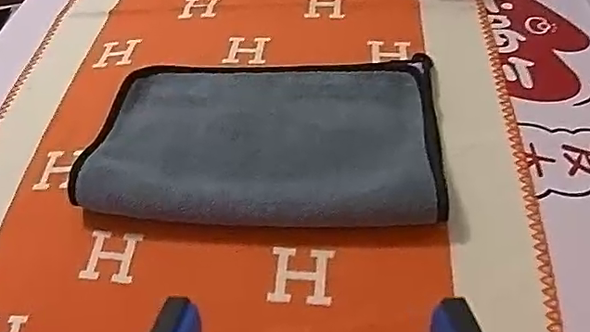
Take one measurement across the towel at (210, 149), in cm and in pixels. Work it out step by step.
True size: about 30.3 cm
Edges: (78, 156), (439, 138)
Size in pixels = sqrt((439 - 78)^2 + (156 - 138)^2) = 361 px
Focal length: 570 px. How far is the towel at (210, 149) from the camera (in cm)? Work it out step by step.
Depth = focal length * true size / size in pixels = 570 * 30.3 / 361 = 47.8 cm
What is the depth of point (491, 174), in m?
0.45
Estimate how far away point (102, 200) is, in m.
0.43
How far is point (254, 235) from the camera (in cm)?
42.5
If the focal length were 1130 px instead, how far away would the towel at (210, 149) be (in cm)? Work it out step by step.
Depth = focal length * true size / size in pixels = 1130 * 30.3 / 361 = 94.8 cm
